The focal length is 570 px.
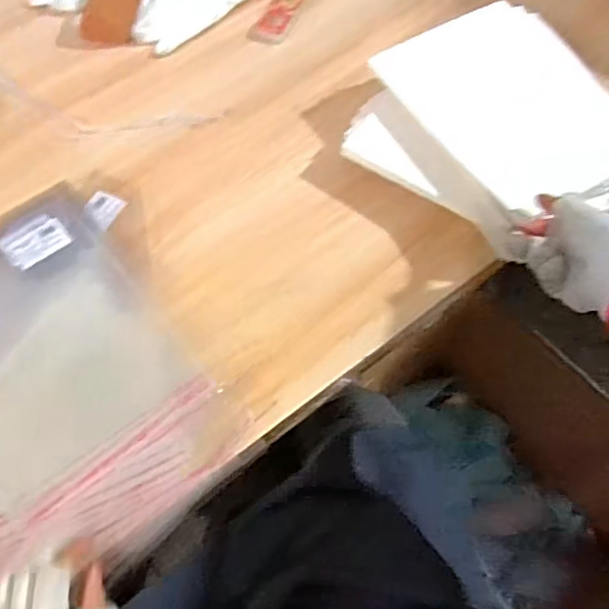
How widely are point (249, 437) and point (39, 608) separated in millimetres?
220

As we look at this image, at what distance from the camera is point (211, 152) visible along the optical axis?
678mm

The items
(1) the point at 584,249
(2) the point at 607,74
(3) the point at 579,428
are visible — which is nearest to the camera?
(1) the point at 584,249

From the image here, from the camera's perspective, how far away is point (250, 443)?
519 millimetres

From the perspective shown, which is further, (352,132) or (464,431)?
(464,431)

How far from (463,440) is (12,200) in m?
0.961

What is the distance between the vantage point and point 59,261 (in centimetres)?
61.1

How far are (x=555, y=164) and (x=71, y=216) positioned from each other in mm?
525

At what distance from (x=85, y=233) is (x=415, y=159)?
366mm

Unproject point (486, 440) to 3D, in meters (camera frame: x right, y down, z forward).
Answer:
(0.381, 0.289, 1.189)

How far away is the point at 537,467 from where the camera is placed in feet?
3.931

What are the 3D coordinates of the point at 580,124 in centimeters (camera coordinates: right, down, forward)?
(28.2, -18.1, 62.0)

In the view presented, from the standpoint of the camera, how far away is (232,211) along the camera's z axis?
642 mm

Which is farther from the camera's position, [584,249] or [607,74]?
[607,74]

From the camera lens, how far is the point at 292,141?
690 mm

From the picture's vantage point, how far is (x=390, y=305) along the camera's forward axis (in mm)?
587

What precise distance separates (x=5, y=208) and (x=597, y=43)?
0.756 meters

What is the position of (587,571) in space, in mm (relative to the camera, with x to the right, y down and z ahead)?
(549, 521, 1080)

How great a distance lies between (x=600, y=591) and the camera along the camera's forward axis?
1052 millimetres

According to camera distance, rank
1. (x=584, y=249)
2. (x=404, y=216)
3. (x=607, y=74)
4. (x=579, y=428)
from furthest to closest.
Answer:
(x=579, y=428) > (x=607, y=74) > (x=404, y=216) > (x=584, y=249)

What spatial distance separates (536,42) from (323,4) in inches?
11.08

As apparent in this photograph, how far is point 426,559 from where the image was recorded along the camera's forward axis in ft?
1.730

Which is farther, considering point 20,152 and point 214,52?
point 214,52
